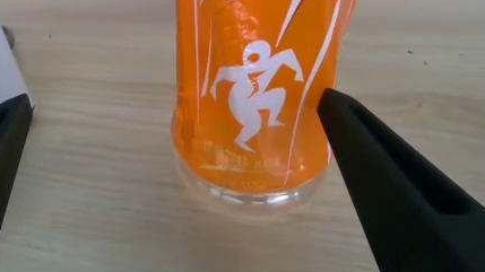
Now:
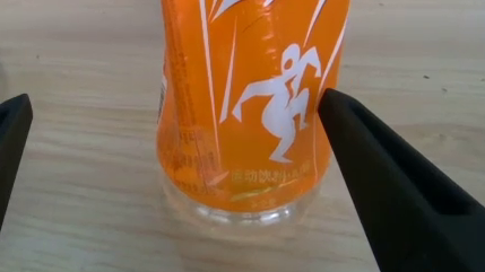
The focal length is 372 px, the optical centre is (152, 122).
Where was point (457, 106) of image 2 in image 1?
[435, 78]
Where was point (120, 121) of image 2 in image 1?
[130, 92]
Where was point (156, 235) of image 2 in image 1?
[166, 186]
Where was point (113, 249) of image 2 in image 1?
[129, 198]
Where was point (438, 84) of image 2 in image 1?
[419, 58]
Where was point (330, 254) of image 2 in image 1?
[315, 199]
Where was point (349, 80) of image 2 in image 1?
[340, 56]
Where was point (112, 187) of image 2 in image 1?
[126, 148]
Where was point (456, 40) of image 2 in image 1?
[440, 19]
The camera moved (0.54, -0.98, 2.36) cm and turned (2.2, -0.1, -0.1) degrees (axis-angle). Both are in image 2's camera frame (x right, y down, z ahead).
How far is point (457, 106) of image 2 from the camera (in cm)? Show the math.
Match in image 1: (435, 78)
Lens distortion: small
With the camera's turn undone = (435, 78) rotated by (-2.2, 0.1, 0.1) degrees = (435, 93)
Parallax in x = 435 − 457 = -22 px
Pixels from centre = 435 − 152 = 283 px
Depth = (focal length × move right − pixels from centre × move ahead) / parallax = (372 × 0.54 − 283 × 2.36) / (-22) = (200.88 − 667.88) / (-22) = -467 / (-22) = 21.2 cm
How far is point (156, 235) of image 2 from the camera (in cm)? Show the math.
Match in image 1: (166, 186)
Lens distortion: small
With the camera's turn undone = (166, 186) rotated by (-2.2, 0.1, 0.1) degrees = (167, 201)
Parallax in y = 201 − 235 = -34 px
Pixels from centre = 201 − 122 = 79 px
Depth = (focal length × move down − pixels from centre × move ahead) / parallax = (372 × (-0.98) − 79 × 2.36) / (-34) = (-364.56 − 186.44) / (-34) = -551 / (-34) = 16.2 cm
